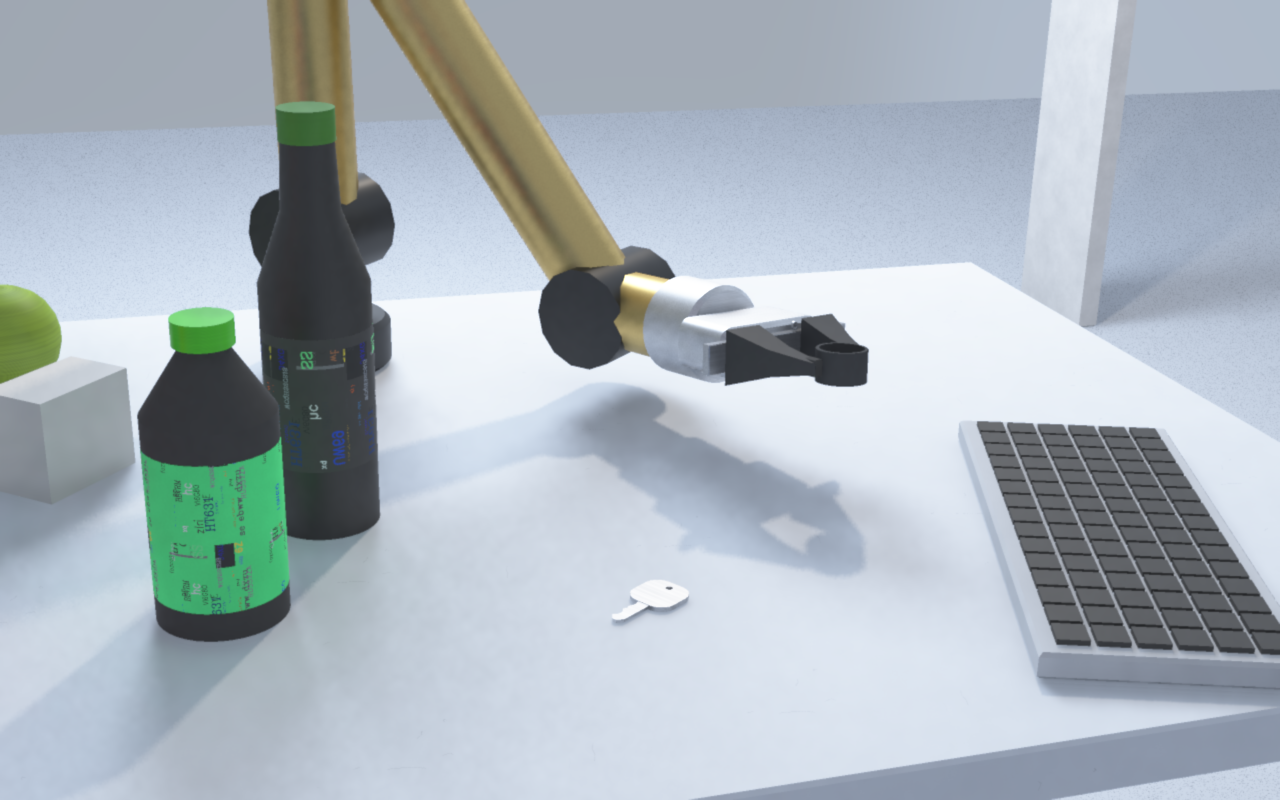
1. Can u tell how long the bottle at (213,487) is
[mm] Digits only.
160
2. How wide does the bottle at (213,487) measure, in mm? Digits only.
64
3. Q: distance between the block at (64,428) and the key at (653,599), in mm? Digits only.
357
4. The bottle at (213,487) is how far from the camera, in mm? Digits only.
760
